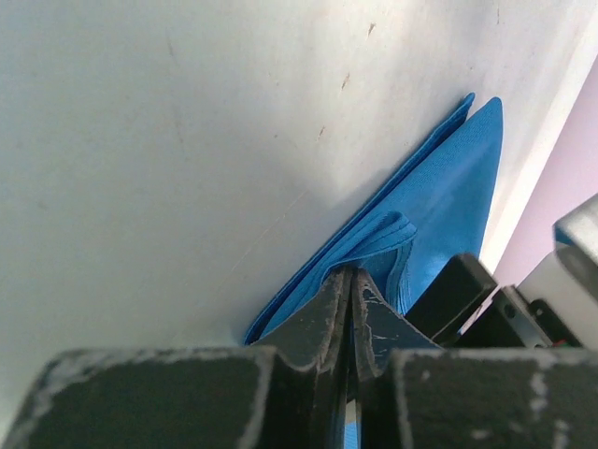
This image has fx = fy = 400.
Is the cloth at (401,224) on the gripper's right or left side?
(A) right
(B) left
(A) right
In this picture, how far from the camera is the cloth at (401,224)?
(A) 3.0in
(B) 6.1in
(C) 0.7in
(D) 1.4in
(B) 6.1in
